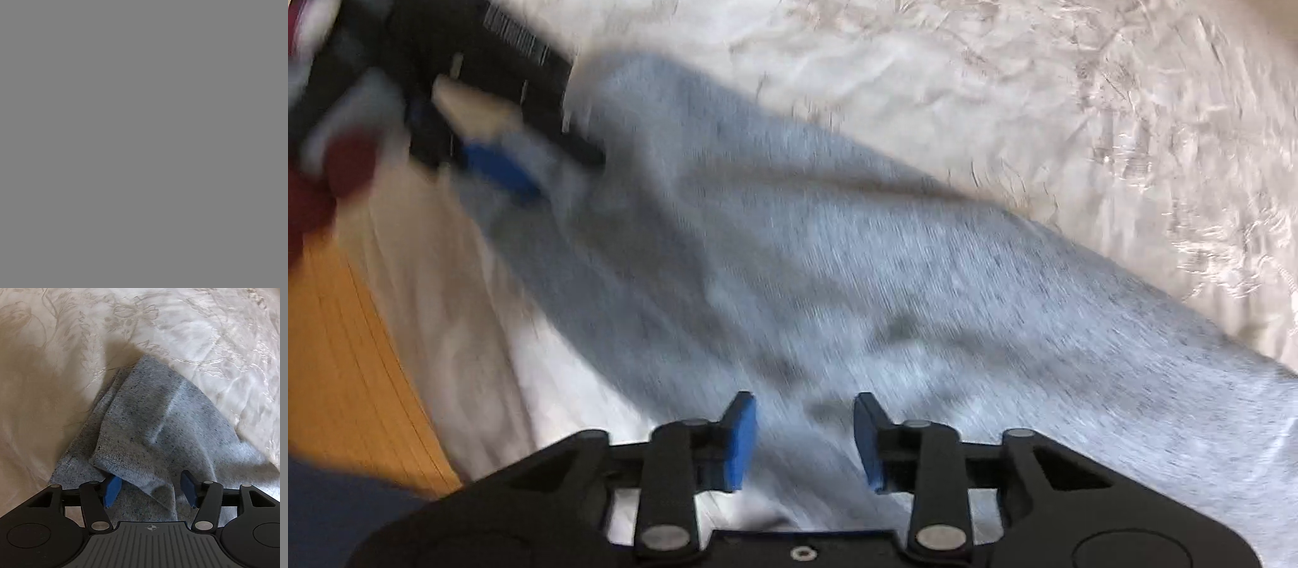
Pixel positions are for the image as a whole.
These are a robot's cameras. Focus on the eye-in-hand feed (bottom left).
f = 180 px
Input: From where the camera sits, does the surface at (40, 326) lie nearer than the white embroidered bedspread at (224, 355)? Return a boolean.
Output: True
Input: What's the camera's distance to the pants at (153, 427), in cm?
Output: 15.1 cm.
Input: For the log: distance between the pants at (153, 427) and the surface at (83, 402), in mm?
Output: 66 mm.
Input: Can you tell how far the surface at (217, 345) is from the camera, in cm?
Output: 21.0 cm.
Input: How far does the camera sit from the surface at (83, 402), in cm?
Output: 14.9 cm.
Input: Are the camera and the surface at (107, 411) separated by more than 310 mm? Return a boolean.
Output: False
